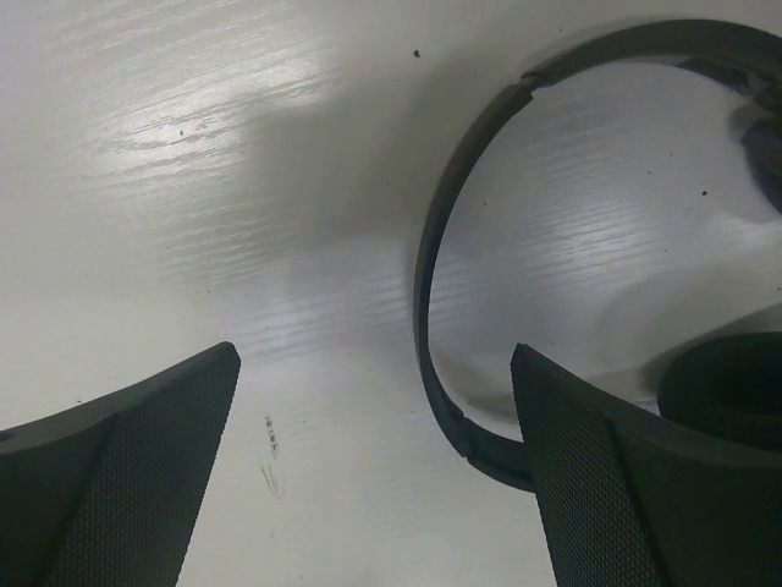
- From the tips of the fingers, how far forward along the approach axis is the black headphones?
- 0.067 metres.
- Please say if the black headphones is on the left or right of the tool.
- Right.
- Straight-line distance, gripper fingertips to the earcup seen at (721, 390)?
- 0.146 metres.
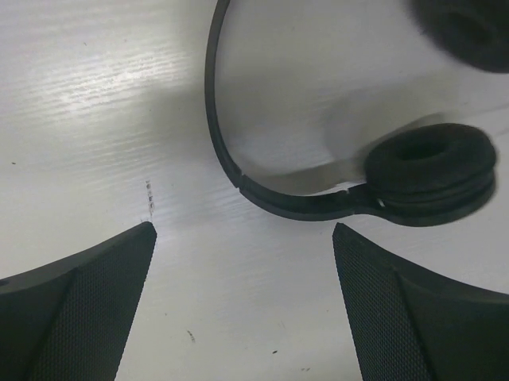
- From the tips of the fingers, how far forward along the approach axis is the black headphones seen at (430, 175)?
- 0.031 metres.
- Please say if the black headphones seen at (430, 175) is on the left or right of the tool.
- Right.
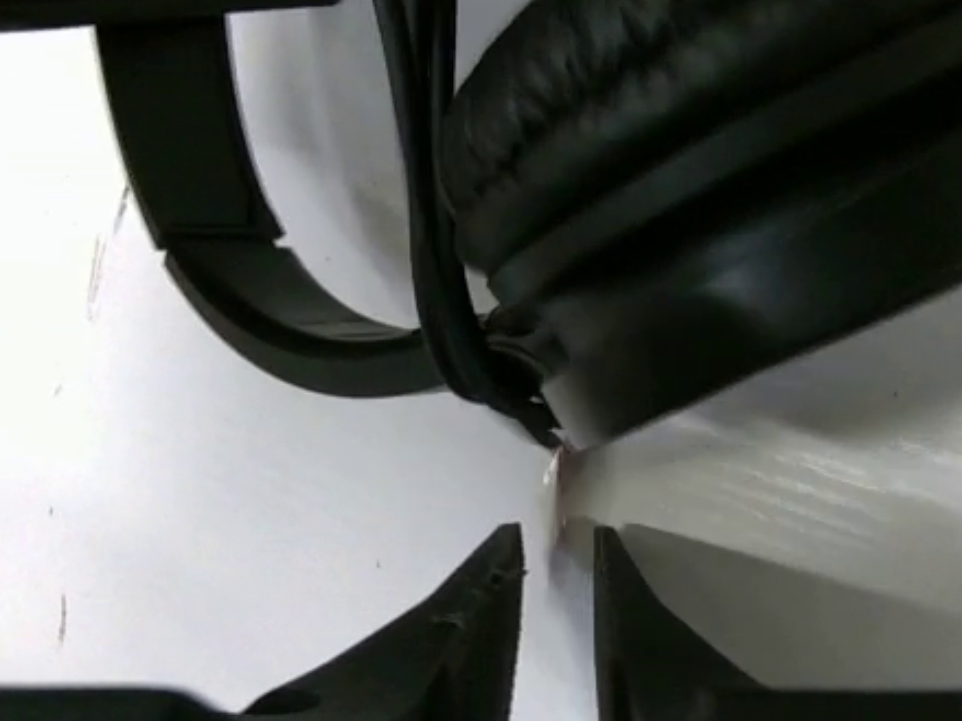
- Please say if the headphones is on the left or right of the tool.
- Right.
